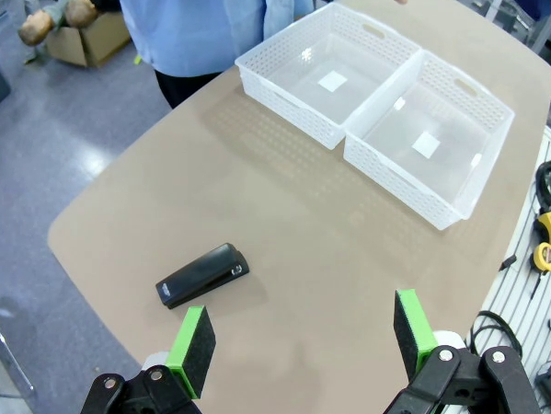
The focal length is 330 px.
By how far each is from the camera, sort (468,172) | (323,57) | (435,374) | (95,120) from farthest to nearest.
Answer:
(95,120)
(323,57)
(468,172)
(435,374)

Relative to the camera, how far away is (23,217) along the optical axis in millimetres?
1493

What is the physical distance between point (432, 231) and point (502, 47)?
0.67 m

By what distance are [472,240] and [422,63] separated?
1.136ft

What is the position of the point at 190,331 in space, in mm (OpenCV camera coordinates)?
(-31, 45, 112)

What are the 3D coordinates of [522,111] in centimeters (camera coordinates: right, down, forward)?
(56.7, -22.1, 59.9)

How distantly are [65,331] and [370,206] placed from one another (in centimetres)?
148.5

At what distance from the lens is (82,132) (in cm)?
171.0

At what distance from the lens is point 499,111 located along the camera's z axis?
0.51m

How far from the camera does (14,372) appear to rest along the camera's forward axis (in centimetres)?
115.0

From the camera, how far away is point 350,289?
0.43 metres

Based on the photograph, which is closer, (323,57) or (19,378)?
(323,57)

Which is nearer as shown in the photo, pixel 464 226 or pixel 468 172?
pixel 464 226

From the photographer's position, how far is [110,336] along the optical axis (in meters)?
1.28

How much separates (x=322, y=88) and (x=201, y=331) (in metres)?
0.55

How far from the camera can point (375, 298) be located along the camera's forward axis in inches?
16.82

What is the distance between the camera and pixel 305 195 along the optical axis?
19.37 inches

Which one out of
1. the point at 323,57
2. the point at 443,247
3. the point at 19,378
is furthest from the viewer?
the point at 19,378

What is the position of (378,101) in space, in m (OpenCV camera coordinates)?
(0.163, -0.168, 0.498)

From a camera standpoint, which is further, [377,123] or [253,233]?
[377,123]

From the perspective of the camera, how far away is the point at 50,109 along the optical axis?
1807mm

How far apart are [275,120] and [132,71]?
1.79m

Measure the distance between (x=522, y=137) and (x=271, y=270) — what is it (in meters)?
0.59
